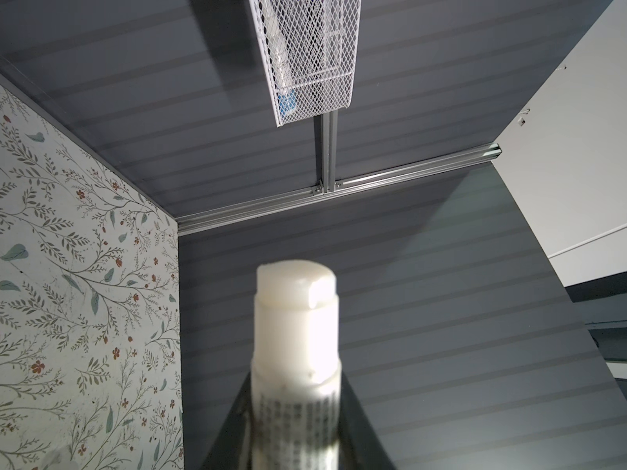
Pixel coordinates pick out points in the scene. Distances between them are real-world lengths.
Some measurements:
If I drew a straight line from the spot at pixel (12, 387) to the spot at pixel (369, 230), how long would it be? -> 0.703 metres
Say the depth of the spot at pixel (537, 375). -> 0.604 metres
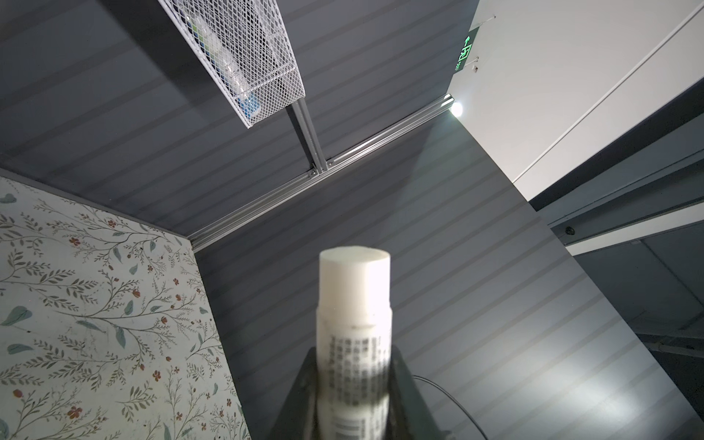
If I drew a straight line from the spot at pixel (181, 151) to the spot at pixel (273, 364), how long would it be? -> 0.535 metres
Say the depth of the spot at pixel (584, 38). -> 1.361 metres
